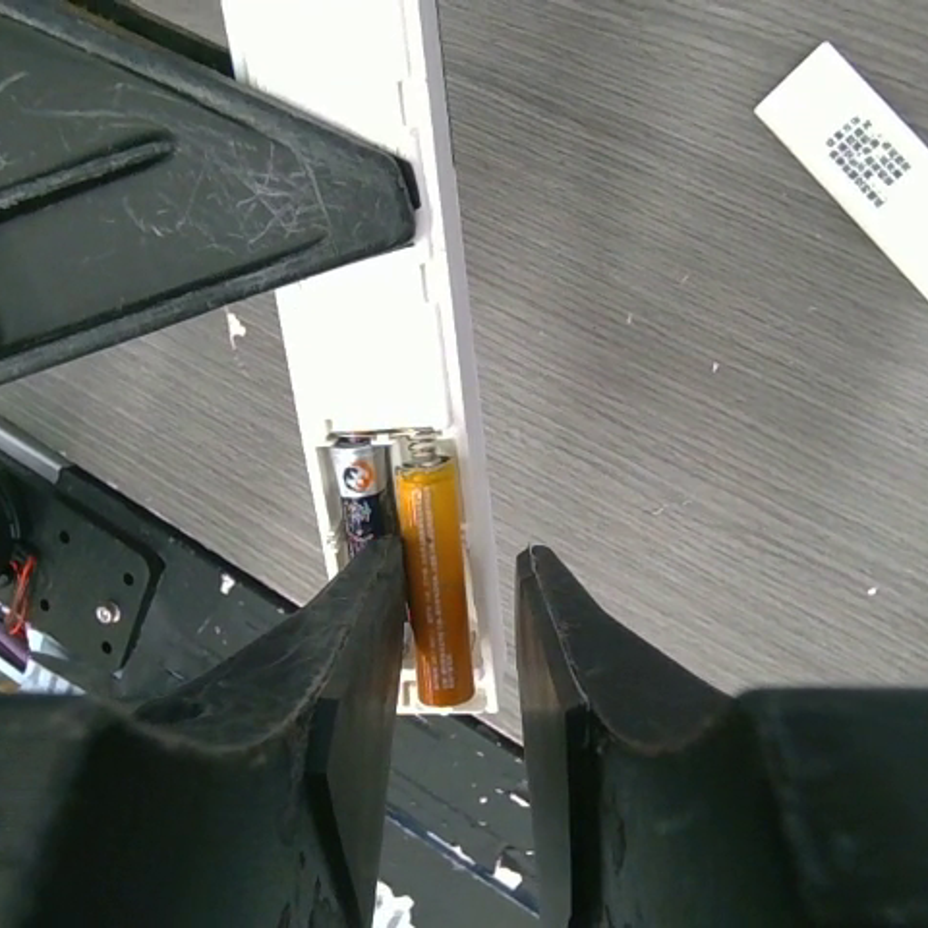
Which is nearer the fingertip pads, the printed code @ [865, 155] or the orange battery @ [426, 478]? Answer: the orange battery
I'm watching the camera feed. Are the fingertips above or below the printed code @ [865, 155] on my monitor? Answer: below
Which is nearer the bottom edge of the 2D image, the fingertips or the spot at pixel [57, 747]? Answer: the spot at pixel [57, 747]
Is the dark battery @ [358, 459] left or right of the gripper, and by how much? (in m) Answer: 0.017 meters left
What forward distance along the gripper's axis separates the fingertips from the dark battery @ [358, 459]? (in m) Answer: approx. 0.009 meters
